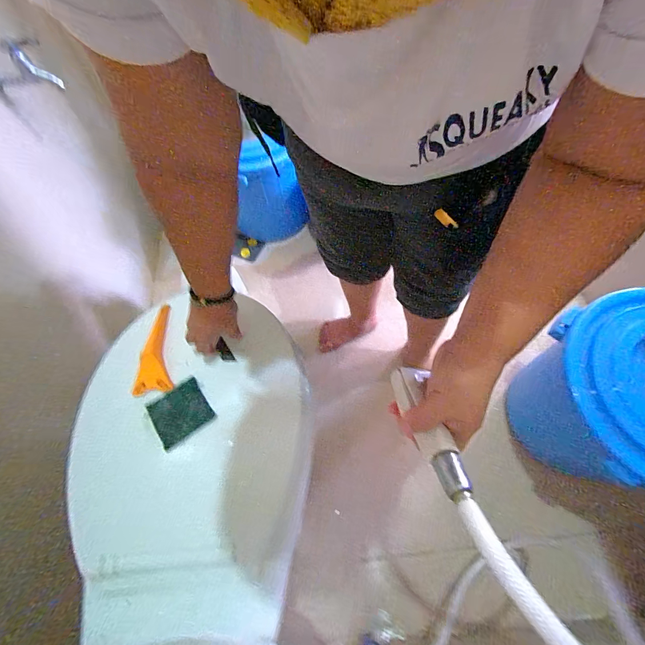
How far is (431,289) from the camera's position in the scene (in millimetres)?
645

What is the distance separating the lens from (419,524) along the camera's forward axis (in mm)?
773

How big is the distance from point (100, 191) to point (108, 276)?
0.264 metres

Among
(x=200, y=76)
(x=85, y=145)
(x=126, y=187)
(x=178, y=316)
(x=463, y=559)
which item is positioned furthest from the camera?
(x=126, y=187)

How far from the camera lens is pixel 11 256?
68.9 cm

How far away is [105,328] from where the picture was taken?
36.32 inches

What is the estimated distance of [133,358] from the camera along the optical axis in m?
0.530

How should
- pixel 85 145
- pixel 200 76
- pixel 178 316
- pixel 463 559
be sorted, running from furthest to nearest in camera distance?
pixel 85 145, pixel 463 559, pixel 178 316, pixel 200 76

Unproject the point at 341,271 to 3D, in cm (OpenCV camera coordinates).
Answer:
(4.4, -11.3, 70.4)

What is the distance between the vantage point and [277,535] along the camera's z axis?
0.446 m

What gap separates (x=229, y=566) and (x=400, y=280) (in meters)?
0.552

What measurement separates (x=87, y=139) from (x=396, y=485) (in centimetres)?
127.1

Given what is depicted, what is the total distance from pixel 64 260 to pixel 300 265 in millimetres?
670

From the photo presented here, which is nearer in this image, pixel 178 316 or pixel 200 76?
pixel 200 76

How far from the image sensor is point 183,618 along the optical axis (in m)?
0.415

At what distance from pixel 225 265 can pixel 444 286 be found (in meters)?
0.416

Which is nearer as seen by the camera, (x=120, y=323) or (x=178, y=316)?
(x=178, y=316)

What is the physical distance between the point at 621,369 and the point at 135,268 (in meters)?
1.293

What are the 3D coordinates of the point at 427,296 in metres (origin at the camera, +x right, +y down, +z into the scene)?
(0.218, -0.055, 0.659)

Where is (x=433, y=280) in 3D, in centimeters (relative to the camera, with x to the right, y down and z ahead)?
(22.2, -8.5, 63.1)

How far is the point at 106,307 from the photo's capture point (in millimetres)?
939

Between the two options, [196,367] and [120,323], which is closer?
[196,367]

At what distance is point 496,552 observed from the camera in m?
0.216
